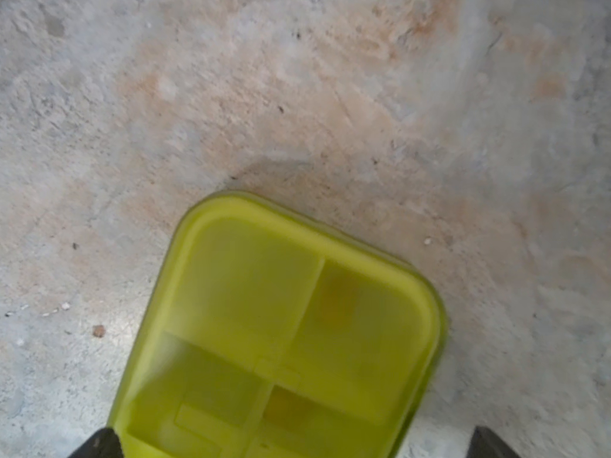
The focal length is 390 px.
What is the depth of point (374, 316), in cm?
9.9
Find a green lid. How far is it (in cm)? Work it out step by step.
Location: (291, 339)
Endpoints: (132, 351), (392, 456)
Span in pixels = sqrt((392 - 132)**2 + (456 - 351)**2) = 280 px
Physical span ~ 7.3 cm
Depth = focal length * physical span / span in pixels = 390 * 7.3 / 280 = 10.2 cm
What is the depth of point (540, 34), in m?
0.10
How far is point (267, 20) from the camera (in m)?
0.11
